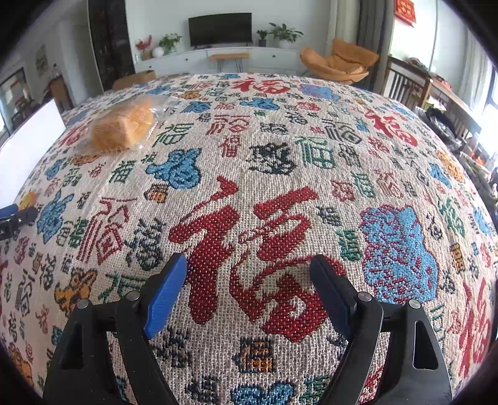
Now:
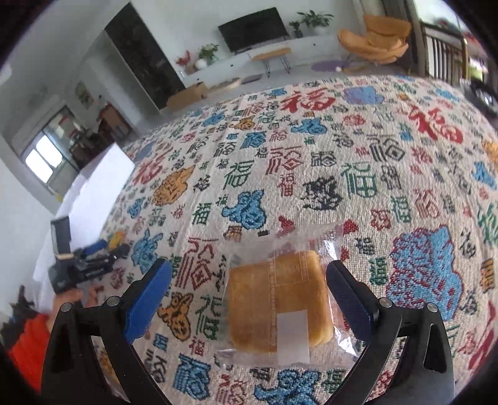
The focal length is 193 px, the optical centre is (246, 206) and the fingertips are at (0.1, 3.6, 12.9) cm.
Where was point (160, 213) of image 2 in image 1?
[77, 173]
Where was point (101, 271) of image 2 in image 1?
[1, 234]
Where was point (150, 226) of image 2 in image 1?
[62, 187]
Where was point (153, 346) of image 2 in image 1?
[51, 344]
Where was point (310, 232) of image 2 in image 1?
[258, 195]
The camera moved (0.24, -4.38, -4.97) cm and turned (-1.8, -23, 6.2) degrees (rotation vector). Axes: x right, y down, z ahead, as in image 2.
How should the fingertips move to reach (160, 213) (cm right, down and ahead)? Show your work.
Same point in image 1: (77, 173)
Lens distortion: too large to triangulate
Estimated depth ≈ 30.7 cm
Right of the camera ≈ -14.7 cm
Down from the camera ≈ 1.3 cm
From the fingertips = (right, down, depth) - fingertips = (-14.7, 1.3, 30.7) - (0.1, 3.6, 12.9) = (-14.8, -2.3, 17.8) cm
If I closed now, would that point be between the fingertips? no
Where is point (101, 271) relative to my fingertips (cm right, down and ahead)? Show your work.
Same point in image 1: (1, 234)
Lens distortion: too large to triangulate
Estimated depth ≈ 21.2 cm
Right of the camera ≈ -21.5 cm
Down from the camera ≈ 9.6 cm
From the fingertips = (right, down, depth) - fingertips = (-21.5, 9.6, 21.2) - (0.1, 3.6, 12.9) = (-21.6, 6.0, 8.3) cm
If I closed now, would that point be between the fingertips? no
